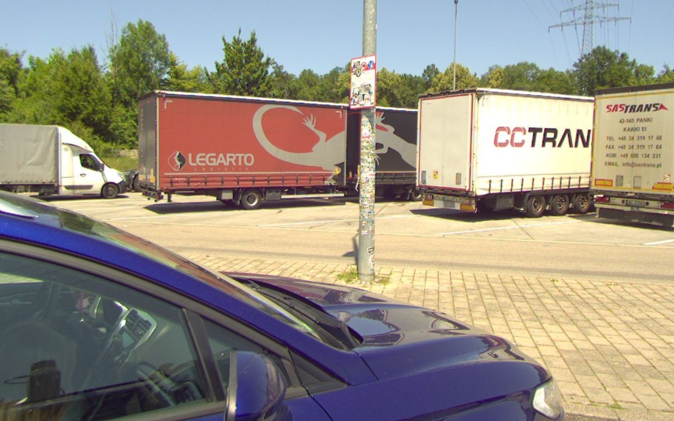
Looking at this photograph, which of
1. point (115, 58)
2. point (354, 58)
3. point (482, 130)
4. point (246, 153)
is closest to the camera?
point (354, 58)

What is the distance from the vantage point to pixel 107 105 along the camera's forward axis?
38.2 m

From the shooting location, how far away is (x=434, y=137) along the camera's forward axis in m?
17.2

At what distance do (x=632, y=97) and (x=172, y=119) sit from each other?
563 inches

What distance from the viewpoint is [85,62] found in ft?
119

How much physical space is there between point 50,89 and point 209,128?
94.5ft

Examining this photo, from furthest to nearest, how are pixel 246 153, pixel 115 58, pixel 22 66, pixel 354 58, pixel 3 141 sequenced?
1. pixel 22 66
2. pixel 115 58
3. pixel 3 141
4. pixel 246 153
5. pixel 354 58

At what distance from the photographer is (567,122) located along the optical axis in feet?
61.3

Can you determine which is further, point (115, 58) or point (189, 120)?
point (115, 58)

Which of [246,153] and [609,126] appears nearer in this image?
[609,126]

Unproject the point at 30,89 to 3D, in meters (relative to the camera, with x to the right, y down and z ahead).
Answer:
(-25.46, -9.59, 40.64)

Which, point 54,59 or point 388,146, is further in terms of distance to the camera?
point 54,59

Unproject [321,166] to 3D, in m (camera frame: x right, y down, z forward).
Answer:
(-0.64, -1.71, 20.65)

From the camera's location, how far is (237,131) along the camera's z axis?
18.4 metres

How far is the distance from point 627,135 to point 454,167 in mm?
5023

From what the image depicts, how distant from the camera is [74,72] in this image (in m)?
35.6

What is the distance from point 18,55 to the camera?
43603 mm

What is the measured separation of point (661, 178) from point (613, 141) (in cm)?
169

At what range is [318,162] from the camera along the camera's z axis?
67.2 ft

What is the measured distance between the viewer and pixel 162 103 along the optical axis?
16.7 meters

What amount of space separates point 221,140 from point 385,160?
7604 millimetres

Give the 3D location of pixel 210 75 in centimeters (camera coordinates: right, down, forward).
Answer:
(-1120, -1141, 4429)

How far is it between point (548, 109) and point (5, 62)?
141 ft
